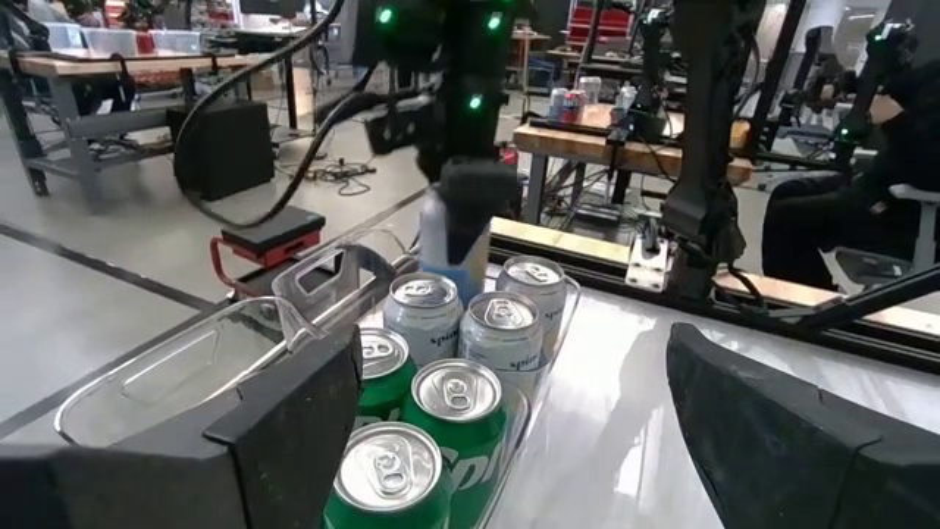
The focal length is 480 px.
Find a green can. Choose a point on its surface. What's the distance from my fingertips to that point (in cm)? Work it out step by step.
Where the fingertips would meet: at (517, 351), depth ≈ 11.0 cm
Green can: at (456, 409), depth ≈ 27.1 cm
Ahead = object depth − fingertip depth = 27.1 − 11.0 = 16.1 cm
Right of the fingertips ≈ -2.0 cm
Down from the fingertips ≈ 6.1 cm
Total distance = √(ahead² + right² + down²) = √(16.1² + (-2.0)² + 6.1²) = 17.3 cm
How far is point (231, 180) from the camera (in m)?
3.284
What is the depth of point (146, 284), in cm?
221.9
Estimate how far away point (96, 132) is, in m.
2.955
